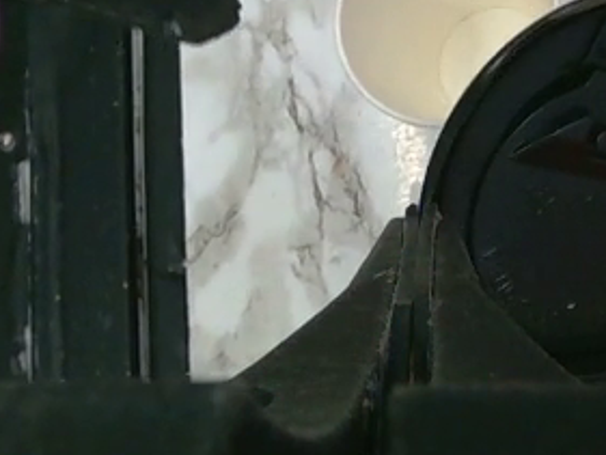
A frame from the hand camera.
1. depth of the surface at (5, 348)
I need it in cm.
52.6
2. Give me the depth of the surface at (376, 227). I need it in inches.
17.3
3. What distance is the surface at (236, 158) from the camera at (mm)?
474
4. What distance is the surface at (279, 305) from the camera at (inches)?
18.2
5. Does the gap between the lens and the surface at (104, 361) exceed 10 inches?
yes
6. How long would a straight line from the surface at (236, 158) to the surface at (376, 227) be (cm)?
8.9
